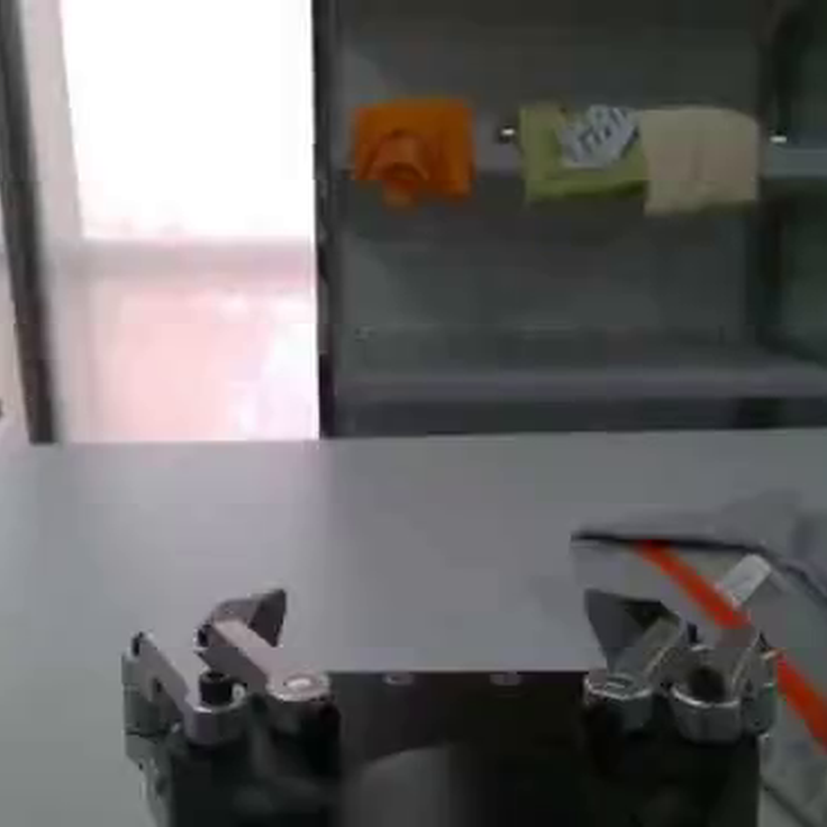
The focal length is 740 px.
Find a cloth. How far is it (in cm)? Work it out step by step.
Position in the image: (414, 151)
Endpoints: (353, 152), (473, 152)
Size in pixels = 473 - 353 = 120 px
True size ≈ 18.1 cm
Distance from the camera = focal length · true size / size in pixels = 740 · 18.1 / 120 = 111.6 cm
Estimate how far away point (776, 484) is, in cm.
56.5
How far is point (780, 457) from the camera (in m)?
0.63
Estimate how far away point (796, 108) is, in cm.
146.7
